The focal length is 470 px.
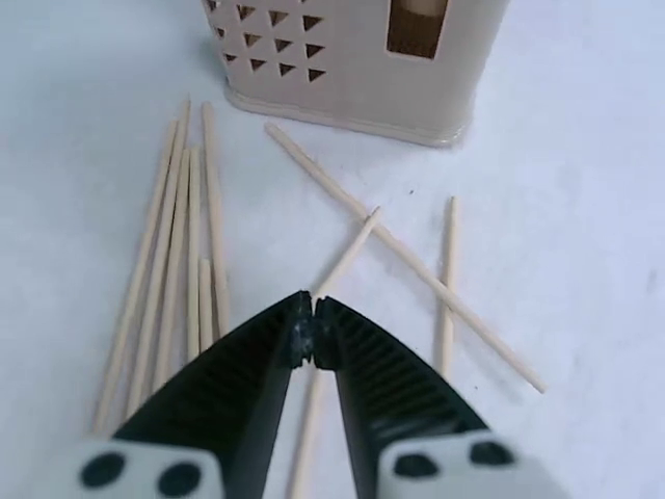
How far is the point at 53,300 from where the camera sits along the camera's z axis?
238 millimetres

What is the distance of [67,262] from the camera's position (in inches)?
9.76

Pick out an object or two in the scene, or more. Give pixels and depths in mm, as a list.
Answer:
- basket (343, 63): 231 mm

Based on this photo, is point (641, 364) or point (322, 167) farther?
point (322, 167)

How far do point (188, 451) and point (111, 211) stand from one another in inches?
8.48

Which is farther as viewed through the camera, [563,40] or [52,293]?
[563,40]

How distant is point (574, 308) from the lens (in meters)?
0.223

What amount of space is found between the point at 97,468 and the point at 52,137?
274 mm

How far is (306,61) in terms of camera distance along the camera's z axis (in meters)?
0.236

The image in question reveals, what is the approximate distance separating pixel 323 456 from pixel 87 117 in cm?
24.4

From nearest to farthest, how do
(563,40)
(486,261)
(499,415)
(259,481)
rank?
(259,481) → (499,415) → (486,261) → (563,40)

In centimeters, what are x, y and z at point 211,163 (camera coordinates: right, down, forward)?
(-6.6, -4.5, 26.9)

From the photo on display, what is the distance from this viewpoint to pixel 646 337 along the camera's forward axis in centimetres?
21.5

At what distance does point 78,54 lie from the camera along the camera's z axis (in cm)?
32.3

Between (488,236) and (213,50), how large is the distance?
21.6 cm

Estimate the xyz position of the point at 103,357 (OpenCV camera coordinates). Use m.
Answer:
(-0.106, 0.054, 0.225)

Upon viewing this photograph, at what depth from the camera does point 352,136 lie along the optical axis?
0.900 ft

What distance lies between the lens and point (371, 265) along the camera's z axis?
238 mm
